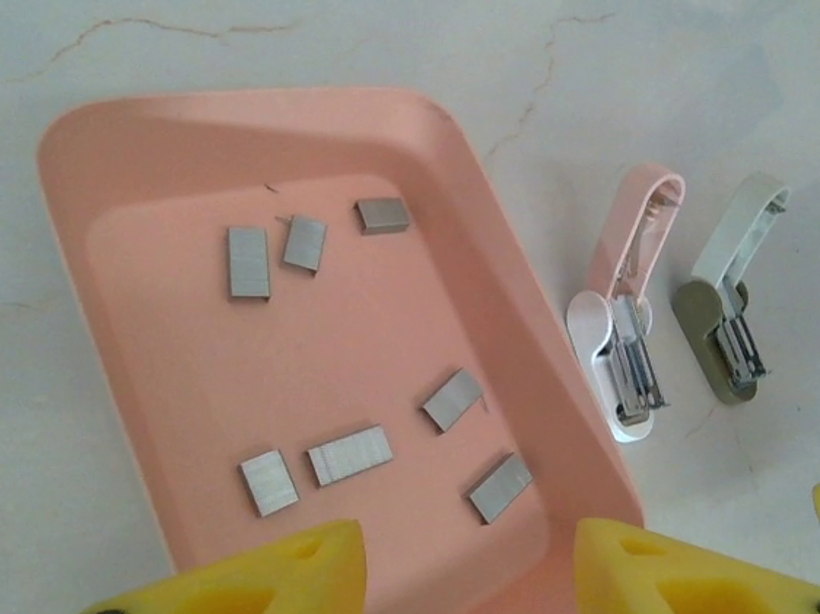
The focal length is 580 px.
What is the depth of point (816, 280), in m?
0.374
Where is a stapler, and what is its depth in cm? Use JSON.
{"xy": [623, 336], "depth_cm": 24.3}
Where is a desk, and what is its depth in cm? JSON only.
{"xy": [431, 44], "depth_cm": 28.0}
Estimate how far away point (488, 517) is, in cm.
19.9
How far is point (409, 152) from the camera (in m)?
0.219
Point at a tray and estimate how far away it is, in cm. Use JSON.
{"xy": [168, 381], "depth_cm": 17.2}
